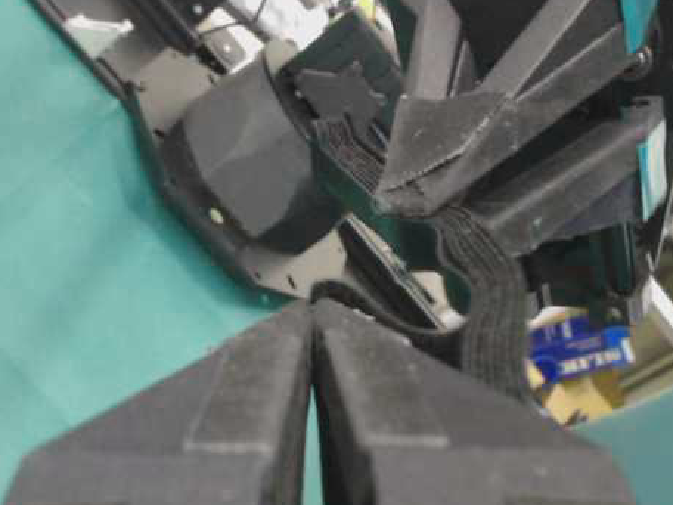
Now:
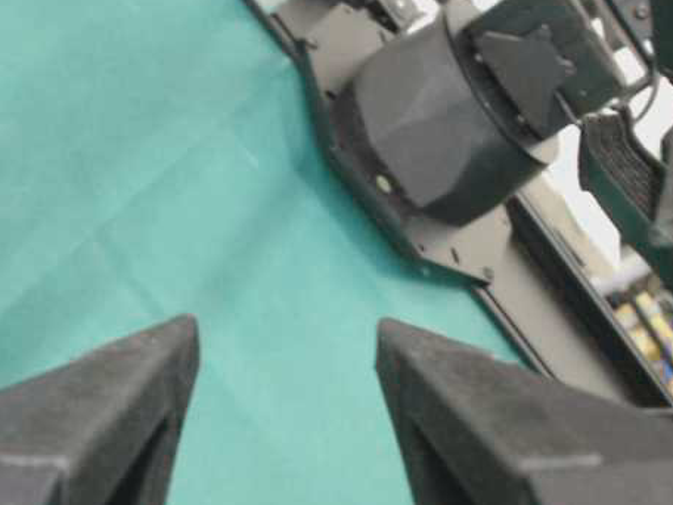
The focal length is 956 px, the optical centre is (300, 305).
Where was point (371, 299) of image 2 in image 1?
[211, 325]
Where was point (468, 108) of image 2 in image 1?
[291, 141]
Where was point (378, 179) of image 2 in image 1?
[211, 212]
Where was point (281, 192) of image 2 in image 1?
[114, 227]
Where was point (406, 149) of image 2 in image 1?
[237, 182]
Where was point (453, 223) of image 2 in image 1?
[288, 252]
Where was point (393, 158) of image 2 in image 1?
[224, 192]
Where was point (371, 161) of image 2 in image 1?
[203, 195]
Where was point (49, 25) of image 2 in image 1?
out of view
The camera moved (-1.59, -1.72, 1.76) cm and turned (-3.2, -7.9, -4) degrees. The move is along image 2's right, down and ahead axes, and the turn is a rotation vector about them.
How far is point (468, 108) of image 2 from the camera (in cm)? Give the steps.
Same point in image 1: (291, 141)
Lens distortion: small
Without the rotation = (291, 141) rotated by (3.2, 7.9, 4) degrees = (438, 88)
Parallax in x = 438 − 468 = -30 px
Pixels from centre = 438 − 300 = 138 px
Depth = (focal length × move right − pixels from centre × move ahead) / parallax = (956 × (-1.59) − 138 × 1.76) / (-30) = (-1520.04 − 242.88) / (-30) = -1762.92 / (-30) = 58.8 cm
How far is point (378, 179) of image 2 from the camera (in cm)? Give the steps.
Same point in image 1: (211, 212)
Lens distortion: small
Without the rotation = (211, 212) rotated by (3.2, 7.9, 4) degrees = (351, 157)
Parallax in x = 351 − 378 = -27 px
Pixels from centre = 351 − 300 = 51 px
Depth = (focal length × move right − pixels from centre × move ahead) / parallax = (956 × (-1.59) − 51 × 1.76) / (-27) = (-1520.04 − 89.76) / (-27) = -1609.8 / (-27) = 59.6 cm
